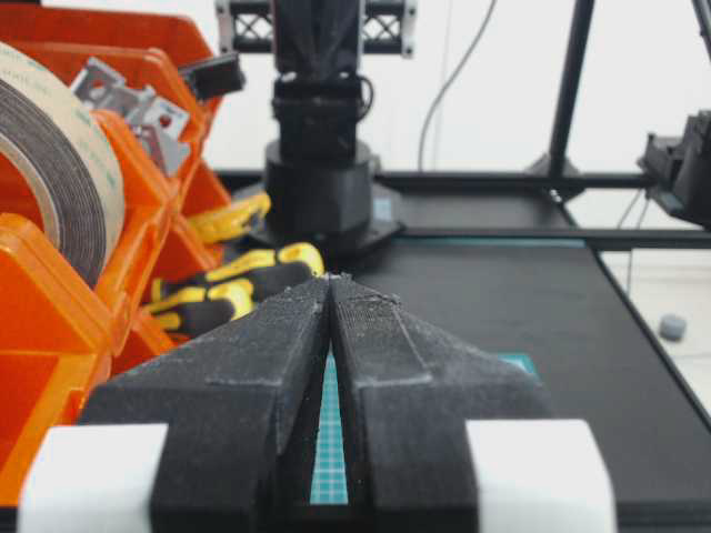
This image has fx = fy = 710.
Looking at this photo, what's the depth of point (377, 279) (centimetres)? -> Roughly 76.2 cm
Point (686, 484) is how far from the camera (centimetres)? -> Roughly 51.6 cm
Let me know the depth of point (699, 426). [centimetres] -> Roughly 57.5 cm
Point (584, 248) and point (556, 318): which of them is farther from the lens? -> Point (584, 248)
